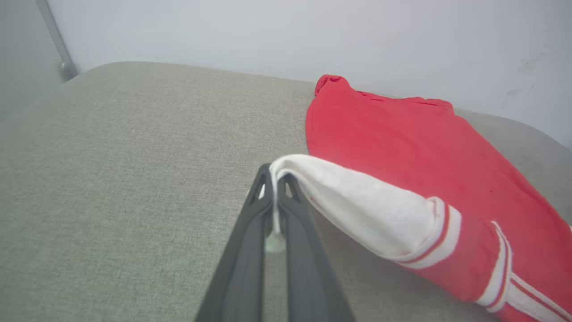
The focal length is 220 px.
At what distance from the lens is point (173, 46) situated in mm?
616

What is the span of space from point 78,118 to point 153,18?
17.00 inches

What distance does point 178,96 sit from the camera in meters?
0.344

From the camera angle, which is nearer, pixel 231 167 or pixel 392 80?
pixel 231 167

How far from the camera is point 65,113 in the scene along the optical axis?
0.287m

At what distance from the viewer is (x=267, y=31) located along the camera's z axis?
23.06 inches

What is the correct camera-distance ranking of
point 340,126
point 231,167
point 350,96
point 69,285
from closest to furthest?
point 69,285
point 231,167
point 340,126
point 350,96

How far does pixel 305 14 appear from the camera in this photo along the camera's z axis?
0.557 metres

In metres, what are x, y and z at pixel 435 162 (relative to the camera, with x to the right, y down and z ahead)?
(0.209, 0.013, 0.299)

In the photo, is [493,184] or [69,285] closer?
[69,285]

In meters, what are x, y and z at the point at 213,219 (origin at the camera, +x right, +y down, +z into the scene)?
(-0.066, 0.062, 0.204)

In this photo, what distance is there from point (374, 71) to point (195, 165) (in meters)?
0.605

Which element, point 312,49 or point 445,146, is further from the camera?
point 312,49

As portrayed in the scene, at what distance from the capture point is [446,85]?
677mm

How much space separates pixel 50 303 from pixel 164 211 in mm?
98

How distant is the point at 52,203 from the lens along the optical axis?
0.191 m

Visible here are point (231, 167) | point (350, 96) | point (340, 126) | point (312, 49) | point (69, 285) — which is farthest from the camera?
point (312, 49)

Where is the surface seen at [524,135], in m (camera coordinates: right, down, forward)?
(0.531, -0.038, 0.458)

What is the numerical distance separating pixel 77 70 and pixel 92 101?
54.8 cm

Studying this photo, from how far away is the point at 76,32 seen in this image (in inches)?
23.34

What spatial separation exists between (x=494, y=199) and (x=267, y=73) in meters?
0.586

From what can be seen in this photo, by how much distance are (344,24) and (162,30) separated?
491mm

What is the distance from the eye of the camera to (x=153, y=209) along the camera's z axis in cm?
20.2
